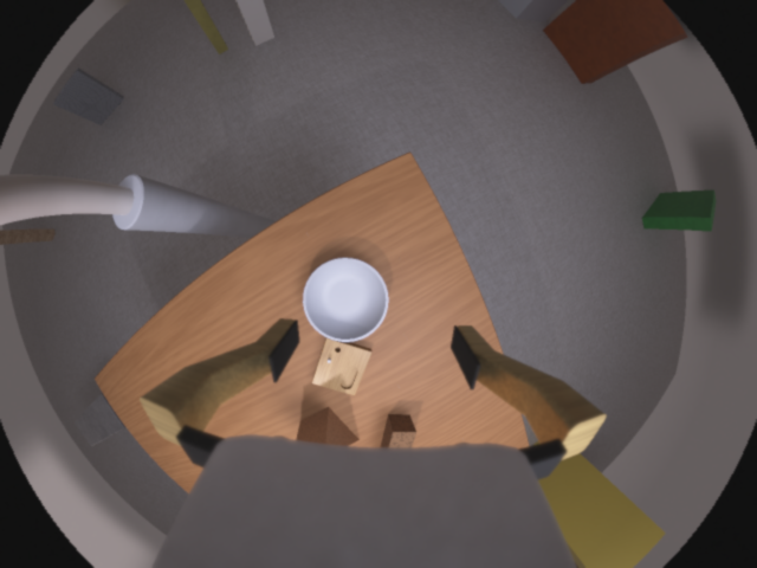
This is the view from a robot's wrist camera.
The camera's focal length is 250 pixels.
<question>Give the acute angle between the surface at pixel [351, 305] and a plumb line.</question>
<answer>90°</answer>
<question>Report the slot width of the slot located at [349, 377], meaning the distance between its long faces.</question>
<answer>1.7 centimeters</answer>
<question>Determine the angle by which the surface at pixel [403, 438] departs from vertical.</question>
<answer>88°</answer>
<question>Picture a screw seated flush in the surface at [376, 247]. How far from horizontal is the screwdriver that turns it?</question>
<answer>90°</answer>
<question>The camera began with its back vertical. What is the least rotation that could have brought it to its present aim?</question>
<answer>79°</answer>
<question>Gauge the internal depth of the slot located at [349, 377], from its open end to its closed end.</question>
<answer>0.6 centimeters</answer>
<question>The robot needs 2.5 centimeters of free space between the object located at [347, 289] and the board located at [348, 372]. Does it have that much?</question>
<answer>no</answer>
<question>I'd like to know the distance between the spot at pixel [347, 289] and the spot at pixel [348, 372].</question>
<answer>11.5 centimeters</answer>
